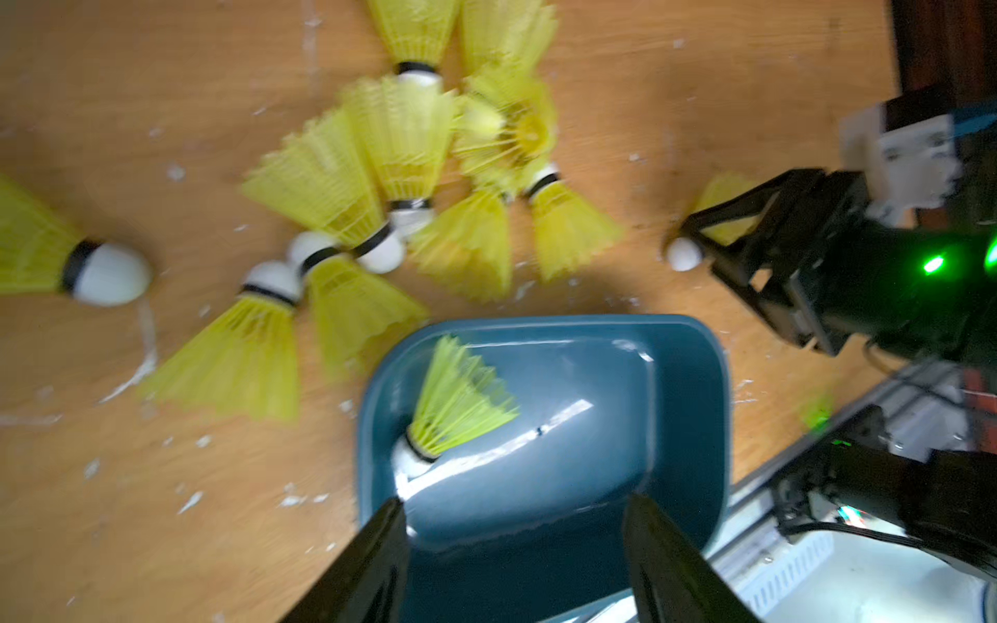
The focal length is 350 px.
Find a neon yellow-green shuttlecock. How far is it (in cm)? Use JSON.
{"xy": [507, 29], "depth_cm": 21.4}
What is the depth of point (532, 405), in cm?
26.6
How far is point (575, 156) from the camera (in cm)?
27.8
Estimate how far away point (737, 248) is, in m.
0.229
